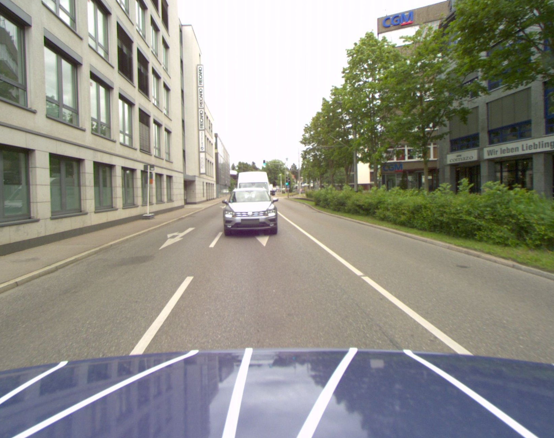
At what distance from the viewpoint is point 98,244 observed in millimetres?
9493

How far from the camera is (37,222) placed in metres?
8.27

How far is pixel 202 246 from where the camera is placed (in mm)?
9425

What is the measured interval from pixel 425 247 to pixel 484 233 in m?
1.46

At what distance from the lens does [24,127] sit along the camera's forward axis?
25.1 ft

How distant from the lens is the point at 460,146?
77.8 feet

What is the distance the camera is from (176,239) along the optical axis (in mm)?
10811

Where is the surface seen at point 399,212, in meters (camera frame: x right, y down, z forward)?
(4.45, -0.27, 11.94)

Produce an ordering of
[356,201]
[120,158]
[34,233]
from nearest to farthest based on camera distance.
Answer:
[34,233] → [120,158] → [356,201]

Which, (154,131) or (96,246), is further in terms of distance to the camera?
(154,131)

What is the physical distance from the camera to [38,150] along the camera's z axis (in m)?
8.19

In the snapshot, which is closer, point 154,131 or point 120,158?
point 120,158

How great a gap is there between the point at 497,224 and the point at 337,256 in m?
3.68

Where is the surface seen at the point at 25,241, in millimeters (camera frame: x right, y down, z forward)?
(-6819, 619, 7788)

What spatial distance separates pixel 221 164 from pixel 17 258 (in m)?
59.0

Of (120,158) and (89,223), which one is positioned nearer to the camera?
(89,223)

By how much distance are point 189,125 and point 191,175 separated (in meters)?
7.02

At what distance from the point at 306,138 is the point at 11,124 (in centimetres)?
4491

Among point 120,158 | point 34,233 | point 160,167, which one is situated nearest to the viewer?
point 34,233

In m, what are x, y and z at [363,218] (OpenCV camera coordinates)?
(4.13, -0.08, 15.67)

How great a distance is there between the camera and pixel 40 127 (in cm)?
829

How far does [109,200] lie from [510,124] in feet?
74.2

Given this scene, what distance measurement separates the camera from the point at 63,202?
9.78m
